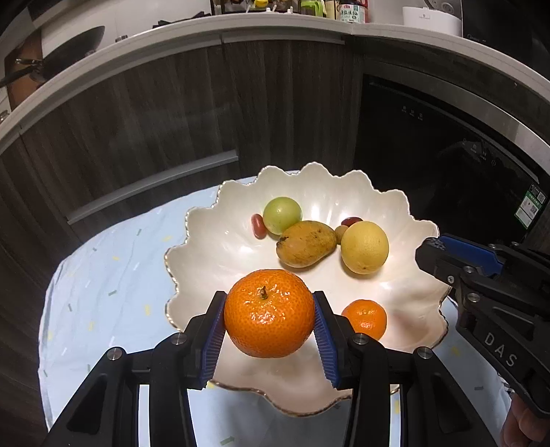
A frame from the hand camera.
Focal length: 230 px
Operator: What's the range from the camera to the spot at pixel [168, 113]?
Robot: Looking through the camera, the spot at pixel [168, 113] is about 46.8 centimeters away.
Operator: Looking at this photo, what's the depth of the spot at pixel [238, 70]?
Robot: The spot at pixel [238, 70] appears at a camera distance of 46.6 centimeters.
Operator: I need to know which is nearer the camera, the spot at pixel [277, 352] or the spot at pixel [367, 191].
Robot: When the spot at pixel [277, 352] and the spot at pixel [367, 191] are compared by distance to the camera, the closer is the spot at pixel [277, 352].
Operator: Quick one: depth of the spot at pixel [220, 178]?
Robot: From the look of it, the spot at pixel [220, 178] is 65.6 centimeters from the camera.
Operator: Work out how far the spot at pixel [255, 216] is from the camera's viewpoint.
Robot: From the look of it, the spot at pixel [255, 216] is 29.1 centimeters from the camera.
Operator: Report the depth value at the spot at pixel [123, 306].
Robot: The spot at pixel [123, 306] appears at a camera distance of 22.6 centimeters.
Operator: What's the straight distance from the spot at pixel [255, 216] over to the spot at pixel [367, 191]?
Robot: The actual distance between the spot at pixel [255, 216] and the spot at pixel [367, 191] is close to 15.3 centimeters.
